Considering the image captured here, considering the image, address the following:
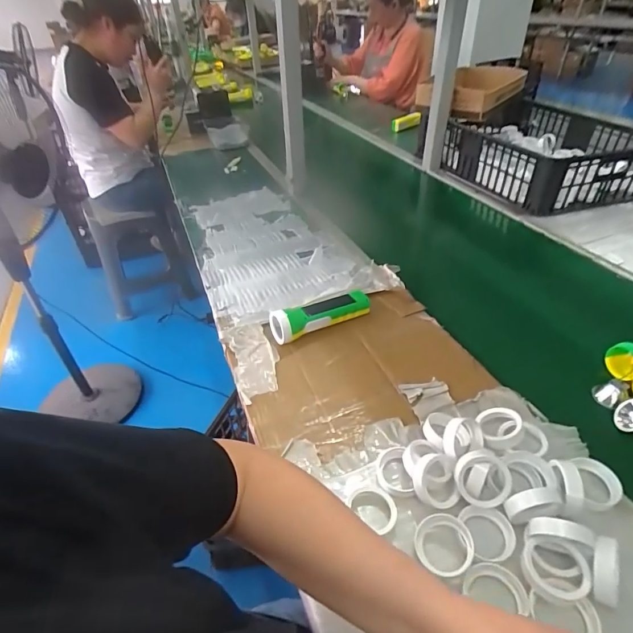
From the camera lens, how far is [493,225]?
3.628 feet

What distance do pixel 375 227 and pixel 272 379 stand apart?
58.50 inches

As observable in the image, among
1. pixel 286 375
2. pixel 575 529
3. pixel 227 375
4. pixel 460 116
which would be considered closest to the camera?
pixel 575 529

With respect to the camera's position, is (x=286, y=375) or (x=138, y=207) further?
(x=138, y=207)

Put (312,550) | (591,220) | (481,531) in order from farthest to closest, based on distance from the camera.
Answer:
(591,220)
(481,531)
(312,550)

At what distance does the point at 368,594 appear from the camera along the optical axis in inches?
11.03

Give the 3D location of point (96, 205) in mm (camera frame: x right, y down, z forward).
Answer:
(-964, -487, 1771)

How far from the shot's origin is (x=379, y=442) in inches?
19.58

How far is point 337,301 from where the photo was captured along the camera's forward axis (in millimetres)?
676

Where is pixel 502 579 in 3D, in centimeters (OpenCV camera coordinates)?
(17.0, 24.1, 37.0)

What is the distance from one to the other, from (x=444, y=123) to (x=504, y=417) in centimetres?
100.1

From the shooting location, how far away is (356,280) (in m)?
0.770

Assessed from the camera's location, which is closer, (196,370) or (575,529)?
(575,529)

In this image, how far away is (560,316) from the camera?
789mm

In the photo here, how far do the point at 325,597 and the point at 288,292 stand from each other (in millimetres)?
518

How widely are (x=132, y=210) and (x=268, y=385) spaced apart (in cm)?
152.7

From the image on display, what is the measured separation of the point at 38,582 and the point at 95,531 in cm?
3.0

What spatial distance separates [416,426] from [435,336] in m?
0.178

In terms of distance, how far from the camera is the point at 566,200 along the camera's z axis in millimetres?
967

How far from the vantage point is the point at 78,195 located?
7.269 feet

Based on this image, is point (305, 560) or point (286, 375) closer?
point (305, 560)

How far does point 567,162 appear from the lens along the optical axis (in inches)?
35.60

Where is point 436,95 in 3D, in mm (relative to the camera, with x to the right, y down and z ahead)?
(342, -626, 1148)
